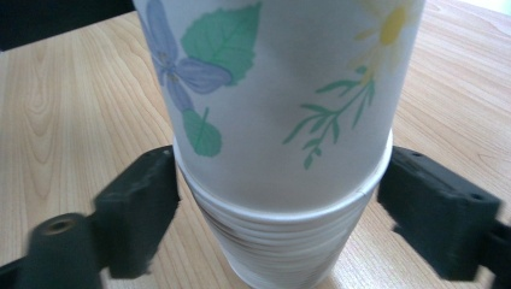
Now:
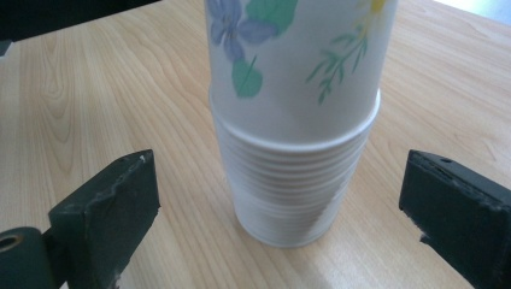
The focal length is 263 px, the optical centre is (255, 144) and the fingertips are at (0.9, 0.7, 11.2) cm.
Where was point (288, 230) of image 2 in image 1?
[281, 283]
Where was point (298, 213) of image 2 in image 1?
[291, 271]
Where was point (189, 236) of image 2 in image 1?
[171, 278]
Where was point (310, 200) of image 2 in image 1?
[304, 260]
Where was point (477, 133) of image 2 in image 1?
[504, 151]
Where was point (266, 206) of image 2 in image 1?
[252, 263]
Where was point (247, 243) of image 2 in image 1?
[234, 286]
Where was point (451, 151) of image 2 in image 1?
[473, 173]
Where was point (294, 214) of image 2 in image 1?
[287, 272]
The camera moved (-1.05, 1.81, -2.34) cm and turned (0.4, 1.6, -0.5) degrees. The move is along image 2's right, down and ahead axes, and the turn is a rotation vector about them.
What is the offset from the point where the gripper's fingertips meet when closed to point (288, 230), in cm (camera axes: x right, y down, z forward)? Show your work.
Same point in image 1: (281, 283)
Lens distortion: small
Corrected for the turn = (281, 283) rotated by (-0.4, -1.6, 0.5) degrees = (272, 285)
Shift in y = 285 - 230 = 55 px
Pixels from centre = 285 - 144 = 141 px
Depth = (focal length · move down - pixels from centre · move ahead) / shift = (263 · 1.81 - 141 · (-2.34)) / 55 = (476.03 - (-329.94)) / 55 = 805.97 / 55 = 14.7 cm
Right of the camera = (x - centre x) · depth / focal length = (288 - 255) · 14.7 / 263 = 1.8 cm
Down from the camera = (y - centre y) · depth / focal length = (230 - 144) · 14.7 / 263 = 4.8 cm
Offset = (right, down, depth) - fingertips = (1.8, 4.8, 14.7) - (0.9, 0.7, 11.2) = (0.9, 4.1, 3.5) cm
Would closing now pinch that exact spot? no
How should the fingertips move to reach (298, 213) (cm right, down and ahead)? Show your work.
Same point in image 1: (291, 271)
Lens distortion: small
Corrected for the turn = (291, 271) rotated by (-0.4, -1.6, 0.5) degrees = (283, 273)
Shift in y = 273 - 213 = 60 px
Pixels from centre = 273 - 144 = 129 px
Depth = (focal length · move down - pixels from centre · move ahead) / shift = (263 · 1.81 - 129 · (-2.34)) / 60 = (476.03 - (-301.86)) / 60 = 777.89 / 60 = 13.0 cm
Right of the camera = (x - centre x) · depth / focal length = (298 - 255) · 13.0 / 263 = 2.1 cm
Down from the camera = (y - centre y) · depth / focal length = (213 - 144) · 13.0 / 263 = 3.4 cm
Offset = (right, down, depth) - fingertips = (2.1, 3.4, 13.0) - (0.9, 0.7, 11.2) = (1.2, 2.7, 1.8) cm
Would closing now pinch that exact spot? no
